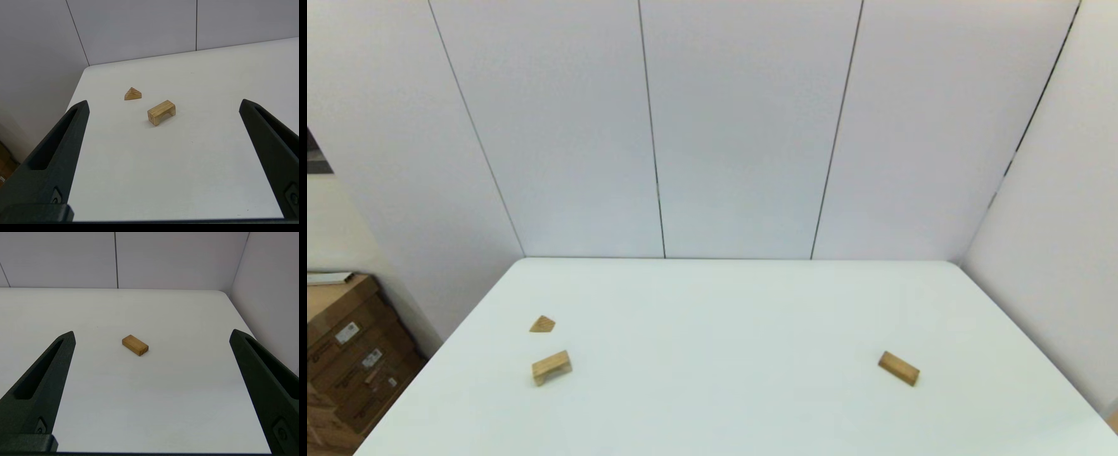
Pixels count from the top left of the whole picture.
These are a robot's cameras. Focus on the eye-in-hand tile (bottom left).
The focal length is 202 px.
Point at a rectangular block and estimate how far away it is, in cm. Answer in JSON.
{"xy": [135, 345], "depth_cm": 44.1}
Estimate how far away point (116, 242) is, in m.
0.61
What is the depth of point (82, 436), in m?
0.30
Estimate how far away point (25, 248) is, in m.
0.62
